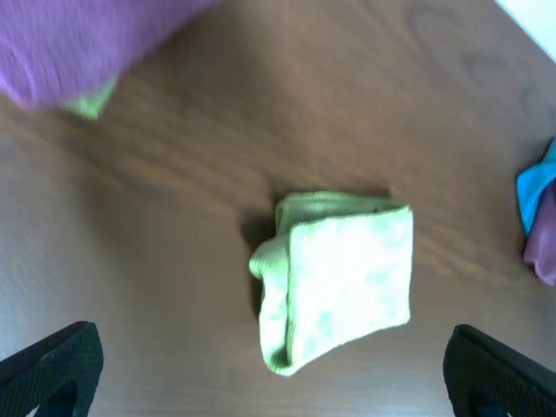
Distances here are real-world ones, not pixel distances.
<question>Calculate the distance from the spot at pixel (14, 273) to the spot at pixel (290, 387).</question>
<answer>around 21.7 centimeters</answer>
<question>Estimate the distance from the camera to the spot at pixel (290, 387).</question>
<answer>around 30.7 centimeters</answer>
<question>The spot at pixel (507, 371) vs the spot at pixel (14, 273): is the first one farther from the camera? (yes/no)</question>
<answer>no</answer>
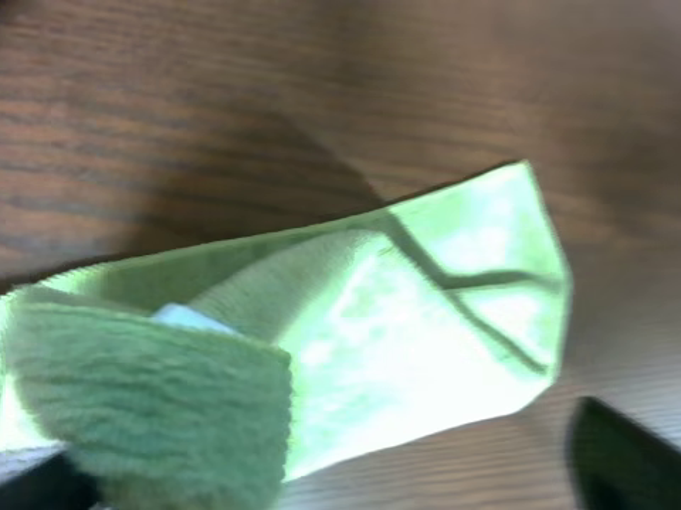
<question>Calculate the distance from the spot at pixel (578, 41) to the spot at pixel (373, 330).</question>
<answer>around 23.6 centimeters</answer>
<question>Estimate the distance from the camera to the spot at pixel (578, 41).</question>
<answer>around 29.2 centimeters</answer>
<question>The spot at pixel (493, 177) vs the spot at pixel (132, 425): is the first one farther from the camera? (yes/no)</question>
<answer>yes</answer>
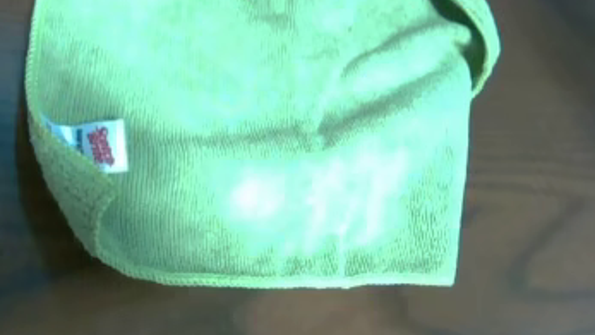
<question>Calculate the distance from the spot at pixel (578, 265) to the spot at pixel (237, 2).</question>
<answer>around 26.5 centimeters</answer>
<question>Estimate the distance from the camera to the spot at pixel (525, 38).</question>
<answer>around 43.9 centimeters</answer>
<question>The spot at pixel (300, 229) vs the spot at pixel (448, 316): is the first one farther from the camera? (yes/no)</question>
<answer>no</answer>
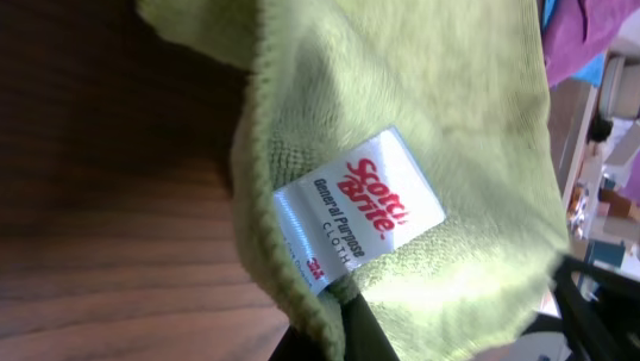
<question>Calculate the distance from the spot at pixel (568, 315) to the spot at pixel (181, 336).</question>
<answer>around 24.7 centimeters</answer>
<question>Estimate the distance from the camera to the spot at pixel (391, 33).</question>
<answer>around 18.0 centimeters</answer>
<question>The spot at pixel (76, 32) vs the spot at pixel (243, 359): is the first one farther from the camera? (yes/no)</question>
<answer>no</answer>
